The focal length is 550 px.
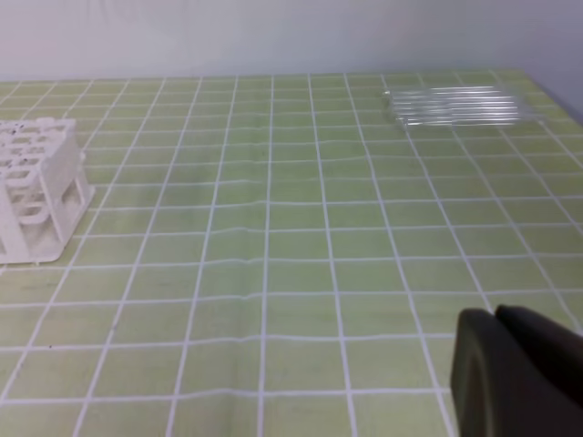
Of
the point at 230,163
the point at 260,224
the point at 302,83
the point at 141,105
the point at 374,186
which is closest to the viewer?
the point at 260,224

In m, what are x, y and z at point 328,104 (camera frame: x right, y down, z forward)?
(0.054, -0.149, 0.637)

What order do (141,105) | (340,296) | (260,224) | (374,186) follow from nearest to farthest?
1. (340,296)
2. (260,224)
3. (374,186)
4. (141,105)

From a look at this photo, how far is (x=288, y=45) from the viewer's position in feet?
2.356

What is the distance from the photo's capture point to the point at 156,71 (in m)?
0.735

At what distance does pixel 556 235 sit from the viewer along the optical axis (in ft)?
1.353

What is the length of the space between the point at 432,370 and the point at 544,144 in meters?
0.329

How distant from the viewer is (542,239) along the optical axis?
0.408 meters

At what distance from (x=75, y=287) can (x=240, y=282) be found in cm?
11.2

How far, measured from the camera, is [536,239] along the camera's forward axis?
40.9cm

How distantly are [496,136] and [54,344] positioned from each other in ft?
1.463

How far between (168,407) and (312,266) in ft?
0.468

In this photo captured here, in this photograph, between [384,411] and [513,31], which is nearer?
[384,411]

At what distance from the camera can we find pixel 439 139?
21.78 inches

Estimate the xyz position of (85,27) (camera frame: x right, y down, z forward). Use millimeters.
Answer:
(-249, -262, 707)

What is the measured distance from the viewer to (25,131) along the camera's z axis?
438mm

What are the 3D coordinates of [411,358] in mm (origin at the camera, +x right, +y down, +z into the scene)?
(74, 70, 316)

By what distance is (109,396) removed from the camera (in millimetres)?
300

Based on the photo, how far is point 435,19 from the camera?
702mm

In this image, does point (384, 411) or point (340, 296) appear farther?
point (340, 296)

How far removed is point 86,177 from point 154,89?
0.886 ft

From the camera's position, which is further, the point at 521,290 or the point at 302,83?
the point at 302,83

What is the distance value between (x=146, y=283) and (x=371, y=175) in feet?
0.743
